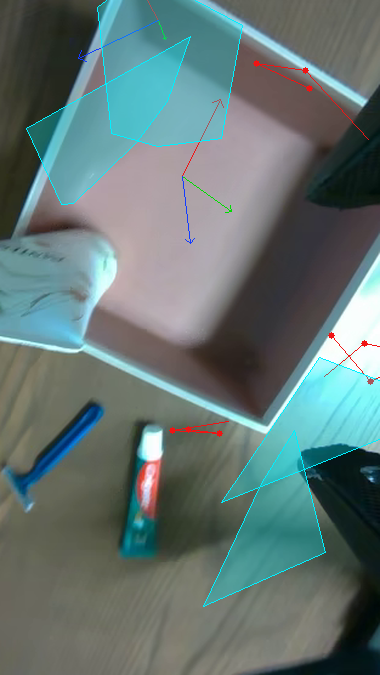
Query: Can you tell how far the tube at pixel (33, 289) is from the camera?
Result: 13.8cm
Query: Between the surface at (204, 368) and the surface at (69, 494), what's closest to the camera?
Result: the surface at (204, 368)
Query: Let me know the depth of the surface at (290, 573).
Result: 40.9cm
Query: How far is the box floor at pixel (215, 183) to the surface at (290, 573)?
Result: 38.8cm
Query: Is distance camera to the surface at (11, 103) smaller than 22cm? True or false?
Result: false
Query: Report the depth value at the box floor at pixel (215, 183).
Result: 29.8cm
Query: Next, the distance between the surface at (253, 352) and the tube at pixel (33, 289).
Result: 22.9cm
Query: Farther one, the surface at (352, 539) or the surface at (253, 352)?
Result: the surface at (253, 352)
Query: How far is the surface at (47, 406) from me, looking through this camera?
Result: 34.6cm
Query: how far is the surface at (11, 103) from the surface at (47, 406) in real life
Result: 23.8cm
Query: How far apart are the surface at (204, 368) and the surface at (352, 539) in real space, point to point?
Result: 23.8cm
